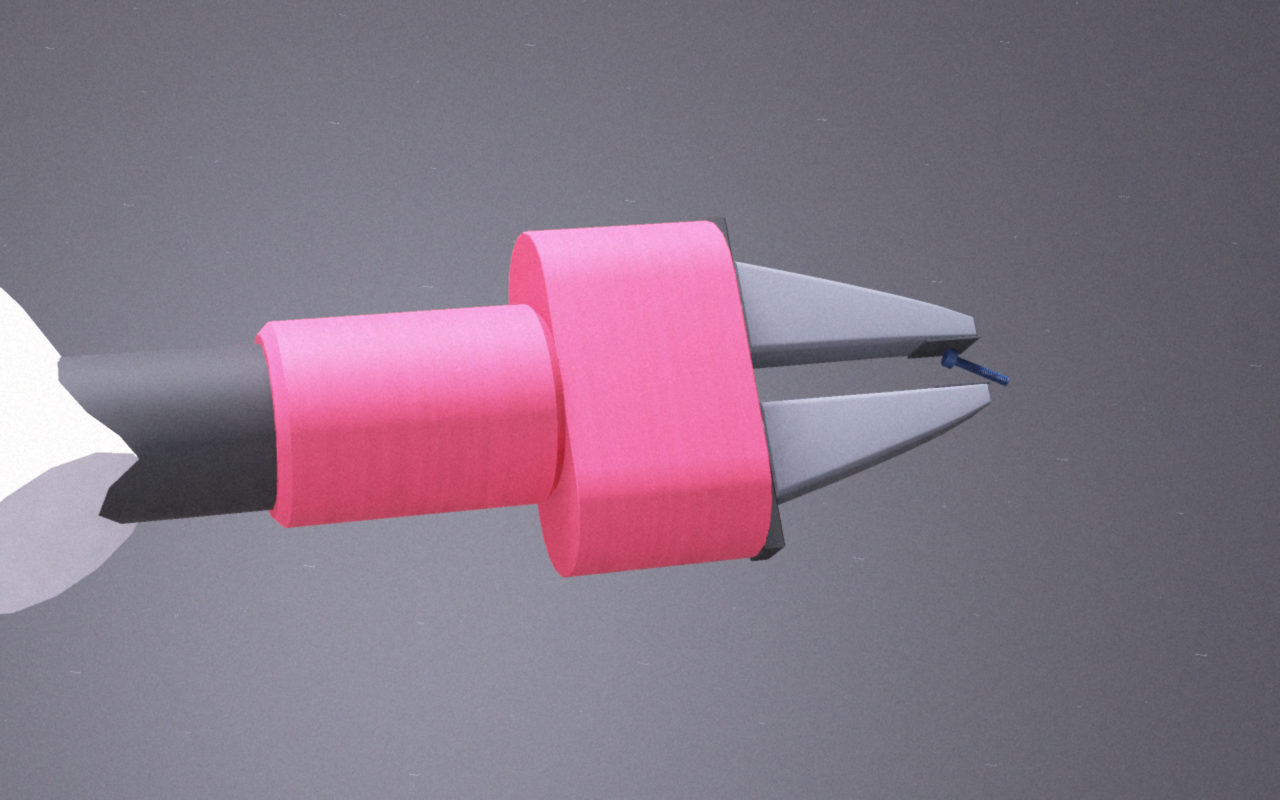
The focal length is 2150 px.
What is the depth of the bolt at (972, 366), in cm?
64.5
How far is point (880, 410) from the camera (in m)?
0.60
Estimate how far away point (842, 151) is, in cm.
172.4
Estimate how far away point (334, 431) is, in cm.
54.4
